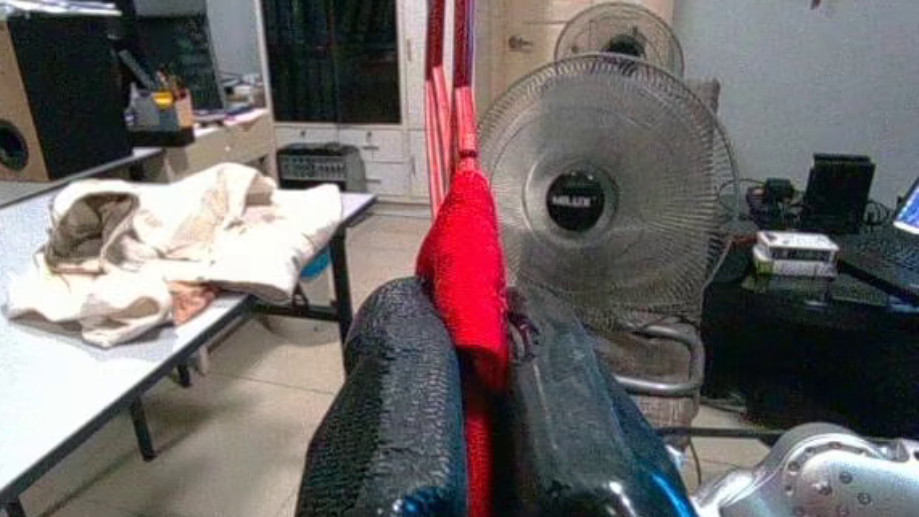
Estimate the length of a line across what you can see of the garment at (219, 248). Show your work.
Physical size ≈ 40.6 cm
Edges: (26, 271), (330, 236)
Size in the image = √((330 − 26)² + (271 − 236)²) = 306 px
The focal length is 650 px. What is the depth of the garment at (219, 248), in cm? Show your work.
Distance from the camera = focal length × physical size / size in the image = 650 × 40.6 / 306 = 86.2 cm
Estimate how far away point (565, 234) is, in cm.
108.2
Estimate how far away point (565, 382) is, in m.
0.07
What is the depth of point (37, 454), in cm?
56.2
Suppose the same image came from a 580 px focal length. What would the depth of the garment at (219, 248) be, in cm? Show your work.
Distance from the camera = focal length × physical size / size in the image = 580 × 40.6 / 306 = 77.0 cm
